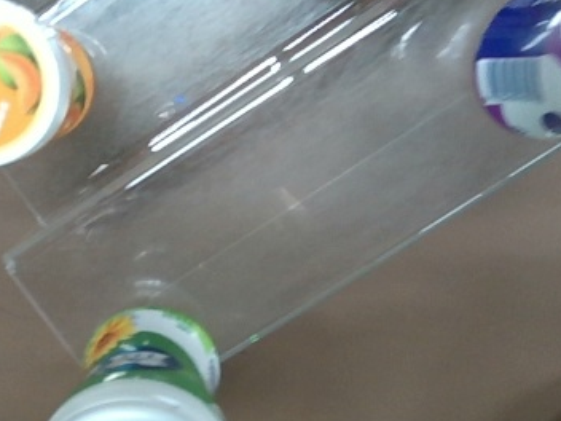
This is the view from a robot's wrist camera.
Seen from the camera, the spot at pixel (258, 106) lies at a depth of 8.6 inches.
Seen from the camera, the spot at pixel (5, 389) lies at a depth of 14.9 inches.
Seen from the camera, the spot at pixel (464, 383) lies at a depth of 16.4 inches.
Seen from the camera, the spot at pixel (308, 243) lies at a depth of 9.1 inches.
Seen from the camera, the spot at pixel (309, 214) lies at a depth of 9.0 inches.
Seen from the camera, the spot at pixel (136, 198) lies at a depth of 8.6 inches.
